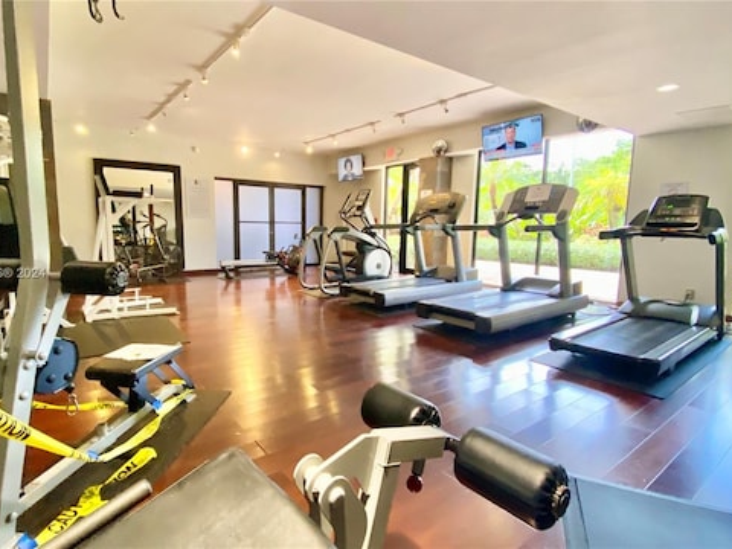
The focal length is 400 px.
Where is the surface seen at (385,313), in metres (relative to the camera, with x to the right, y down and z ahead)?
(0.23, 0.49, 5.10)

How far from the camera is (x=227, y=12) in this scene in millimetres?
3302

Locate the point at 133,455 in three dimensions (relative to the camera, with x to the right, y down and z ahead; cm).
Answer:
(-111, 86, 183)

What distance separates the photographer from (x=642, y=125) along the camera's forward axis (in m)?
5.03

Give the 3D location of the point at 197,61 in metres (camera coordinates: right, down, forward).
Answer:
(-1.88, -2.36, 4.30)

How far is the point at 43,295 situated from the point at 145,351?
1.12 meters

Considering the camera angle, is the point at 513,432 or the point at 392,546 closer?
the point at 392,546

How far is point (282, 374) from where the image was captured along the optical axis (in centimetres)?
294

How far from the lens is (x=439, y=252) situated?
7.95 m

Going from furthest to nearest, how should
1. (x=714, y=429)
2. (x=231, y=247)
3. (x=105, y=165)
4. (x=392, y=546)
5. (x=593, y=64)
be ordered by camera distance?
(x=231, y=247)
(x=105, y=165)
(x=593, y=64)
(x=714, y=429)
(x=392, y=546)

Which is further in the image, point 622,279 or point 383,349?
point 622,279

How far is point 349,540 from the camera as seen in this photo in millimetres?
781

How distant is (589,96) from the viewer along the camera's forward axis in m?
3.97

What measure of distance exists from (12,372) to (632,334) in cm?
420

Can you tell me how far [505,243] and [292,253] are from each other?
467 cm

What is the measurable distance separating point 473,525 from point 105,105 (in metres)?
7.20

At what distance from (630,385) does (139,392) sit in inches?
126

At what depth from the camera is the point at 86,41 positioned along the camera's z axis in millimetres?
3761

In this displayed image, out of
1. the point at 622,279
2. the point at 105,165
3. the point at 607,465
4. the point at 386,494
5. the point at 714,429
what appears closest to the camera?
the point at 386,494

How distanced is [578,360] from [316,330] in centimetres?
241

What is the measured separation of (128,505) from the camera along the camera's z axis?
78cm

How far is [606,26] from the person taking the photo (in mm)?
2655

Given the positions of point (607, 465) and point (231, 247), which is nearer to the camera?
point (607, 465)
